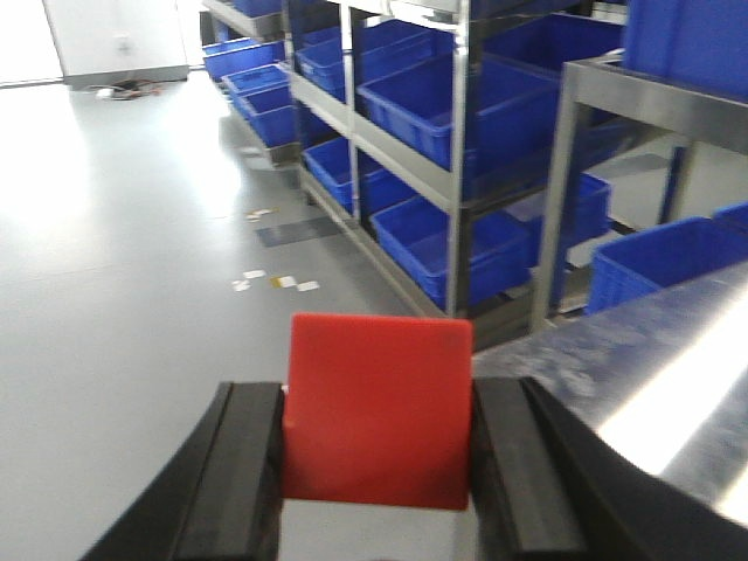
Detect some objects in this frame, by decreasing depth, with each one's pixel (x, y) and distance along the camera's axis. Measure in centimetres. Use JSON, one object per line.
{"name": "blue plastic bin", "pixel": [237, 84], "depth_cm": 318.1}
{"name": "blue plastic bin", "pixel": [269, 112], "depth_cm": 252.7}
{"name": "blue plastic bin", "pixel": [330, 161], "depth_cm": 236.0}
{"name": "blue plastic bin", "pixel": [388, 47], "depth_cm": 191.3}
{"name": "blue plastic bin", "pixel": [413, 231], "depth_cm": 186.6}
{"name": "blue plastic bin", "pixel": [547, 42], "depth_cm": 184.1}
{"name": "metal shelving rack", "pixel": [448, 189], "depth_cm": 134.2}
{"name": "blue plastic bin", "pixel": [517, 112], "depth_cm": 133.8}
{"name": "blue plastic bin", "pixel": [735, 216], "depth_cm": 122.8}
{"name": "blue plastic bin", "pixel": [646, 262], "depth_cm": 116.1}
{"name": "blue plastic bin", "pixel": [704, 43], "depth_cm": 78.6}
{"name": "metal shelving rack", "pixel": [695, 115], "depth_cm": 77.9}

